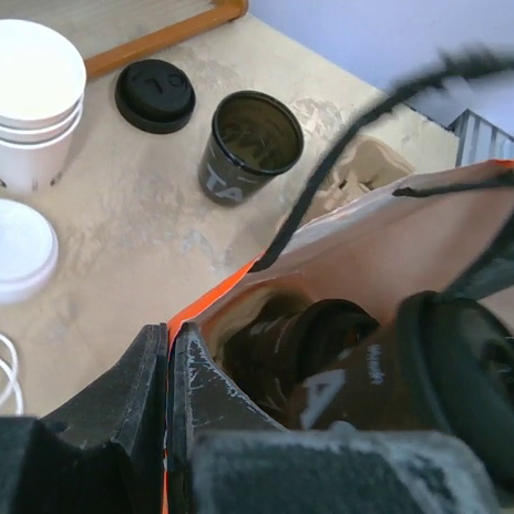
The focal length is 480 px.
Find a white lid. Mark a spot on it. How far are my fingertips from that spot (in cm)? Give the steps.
Where the fingertips would meet: pixel (172, 333), depth ~ 14.8 cm
White lid: pixel (2, 237), depth ~ 39.9 cm
Forward = object depth - fingertip depth = 39.9 - 14.8 = 25.1 cm
Right of the fingertips ~ -15.6 cm
Down from the fingertips ~ -3.8 cm
Distance = sqrt(forward**2 + right**2 + down**2) = sqrt(25.1**2 + (-15.6)**2 + (-3.8)**2) = 29.8 cm
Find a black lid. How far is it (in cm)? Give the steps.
Location: (156, 99)
Opposite edges: (117, 81), (192, 111)
Span in pixels = sqrt((192 - 117)**2 + (111 - 81)**2) = 81 px
Physical span ~ 8.6 cm
Depth = focal length * physical span / span in pixels = 480 * 8.6 / 81 = 51.0 cm
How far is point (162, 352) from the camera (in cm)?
11.6
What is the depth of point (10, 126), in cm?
33.1
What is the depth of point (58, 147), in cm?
37.3
